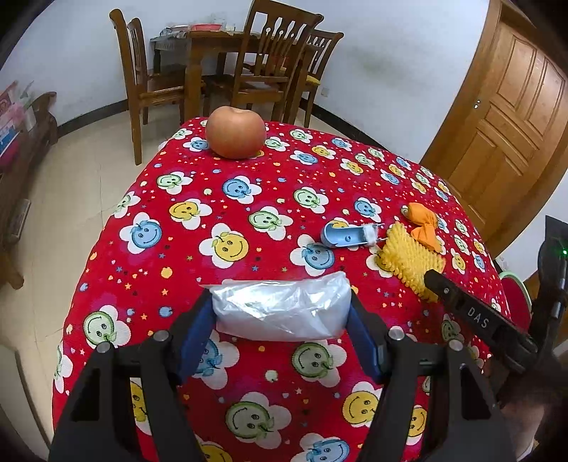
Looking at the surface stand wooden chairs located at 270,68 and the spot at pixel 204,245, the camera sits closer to the spot at pixel 204,245.
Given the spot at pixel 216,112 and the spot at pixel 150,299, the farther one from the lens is the spot at pixel 216,112.
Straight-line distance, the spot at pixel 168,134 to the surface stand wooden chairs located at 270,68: 87.8 cm.
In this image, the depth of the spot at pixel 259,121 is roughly 24.0 cm.
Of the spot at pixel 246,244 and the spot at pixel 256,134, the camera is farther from the spot at pixel 256,134.
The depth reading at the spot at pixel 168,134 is 130.6 cm.
